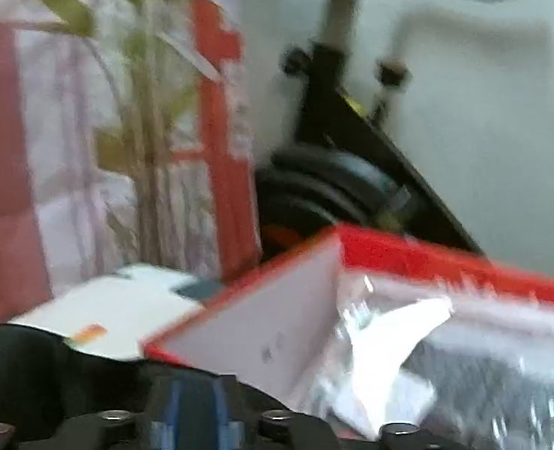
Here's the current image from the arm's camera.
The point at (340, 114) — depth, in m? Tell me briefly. From the viewpoint of this photo, the point at (340, 114) is 0.915 meters away.
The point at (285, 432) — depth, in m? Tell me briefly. From the viewpoint of this photo, the point at (285, 432) is 0.101 meters away.
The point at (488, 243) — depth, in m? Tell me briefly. From the viewpoint of this photo, the point at (488, 243) is 1.119 meters away.
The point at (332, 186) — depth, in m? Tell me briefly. From the viewpoint of this photo, the point at (332, 186) is 0.946 meters away.
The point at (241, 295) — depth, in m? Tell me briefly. From the viewpoint of this photo, the point at (241, 295) is 0.366 meters away.
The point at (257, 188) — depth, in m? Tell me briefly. From the viewpoint of this photo, the point at (257, 188) is 1.022 meters away.
